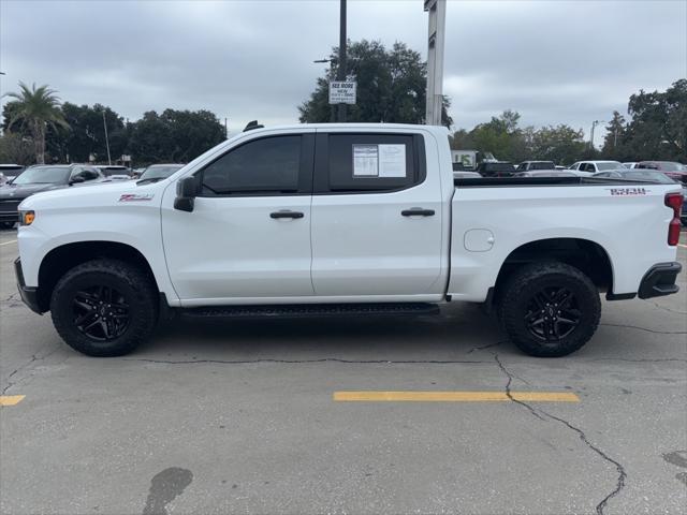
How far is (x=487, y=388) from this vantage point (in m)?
4.25

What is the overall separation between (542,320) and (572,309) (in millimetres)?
271

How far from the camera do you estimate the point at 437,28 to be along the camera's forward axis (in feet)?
34.2

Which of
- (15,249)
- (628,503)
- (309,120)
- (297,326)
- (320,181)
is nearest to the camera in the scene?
(628,503)

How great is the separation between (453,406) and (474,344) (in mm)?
1456

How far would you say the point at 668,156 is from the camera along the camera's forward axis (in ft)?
184

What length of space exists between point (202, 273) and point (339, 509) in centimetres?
250

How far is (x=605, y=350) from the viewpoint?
5.18 m

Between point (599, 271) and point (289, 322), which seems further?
point (289, 322)

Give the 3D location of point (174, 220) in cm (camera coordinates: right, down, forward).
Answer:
(-139, -31, 464)

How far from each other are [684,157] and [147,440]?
2424 inches

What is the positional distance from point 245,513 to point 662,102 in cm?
7663

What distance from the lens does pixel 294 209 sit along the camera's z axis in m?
4.62

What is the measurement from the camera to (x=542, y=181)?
5.12 metres

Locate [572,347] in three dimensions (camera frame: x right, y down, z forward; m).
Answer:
(1.98, 0.77, 4.86)

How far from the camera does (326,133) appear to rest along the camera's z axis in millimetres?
4812

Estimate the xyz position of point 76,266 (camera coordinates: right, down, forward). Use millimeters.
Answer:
(-2286, 78, 4824)

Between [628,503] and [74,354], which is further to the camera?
[74,354]

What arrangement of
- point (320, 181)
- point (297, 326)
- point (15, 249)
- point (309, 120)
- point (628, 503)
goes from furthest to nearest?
point (309, 120)
point (15, 249)
point (297, 326)
point (320, 181)
point (628, 503)

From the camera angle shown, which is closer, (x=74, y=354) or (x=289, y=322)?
(x=74, y=354)

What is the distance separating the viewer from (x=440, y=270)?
4766mm

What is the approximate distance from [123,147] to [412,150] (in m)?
79.6

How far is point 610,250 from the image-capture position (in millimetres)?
4727
